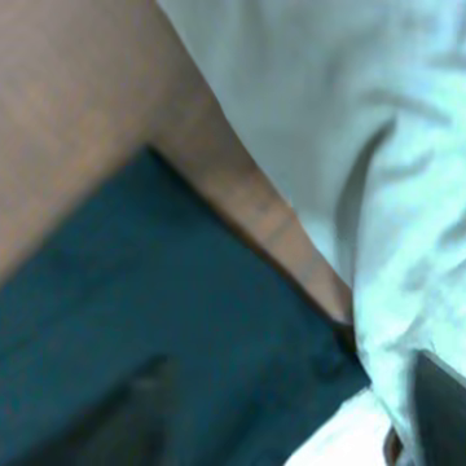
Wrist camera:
**Question:** Tell me how far into the scene the black fabric @ (143, 286) sits, measured from the camera.
**Answer:** 17.4 centimetres

**Question:** does the gripper need to shift left to line up with the black fabric @ (143, 286)
(Y/N)
**Answer:** Y

